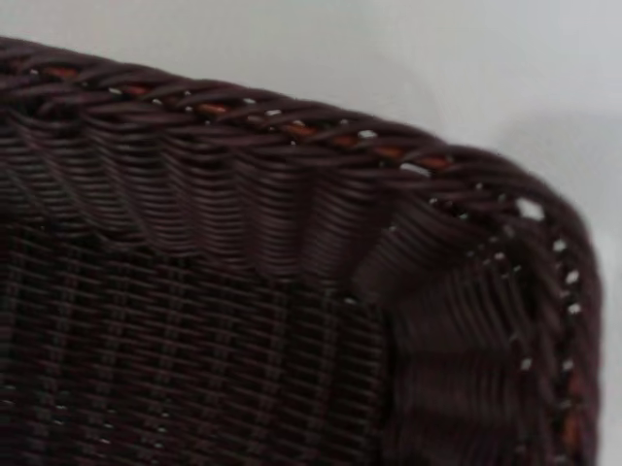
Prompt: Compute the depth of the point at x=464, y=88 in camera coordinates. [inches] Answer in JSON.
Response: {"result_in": 8.9}

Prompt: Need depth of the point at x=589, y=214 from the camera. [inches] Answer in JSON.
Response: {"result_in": 8.9}

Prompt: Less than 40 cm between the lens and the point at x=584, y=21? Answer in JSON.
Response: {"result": true}

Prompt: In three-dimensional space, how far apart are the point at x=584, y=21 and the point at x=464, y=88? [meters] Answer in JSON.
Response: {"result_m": 0.055}

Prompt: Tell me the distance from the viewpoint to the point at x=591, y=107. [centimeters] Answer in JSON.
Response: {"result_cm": 22.9}

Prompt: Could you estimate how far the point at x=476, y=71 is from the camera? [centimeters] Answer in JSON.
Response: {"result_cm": 22.7}

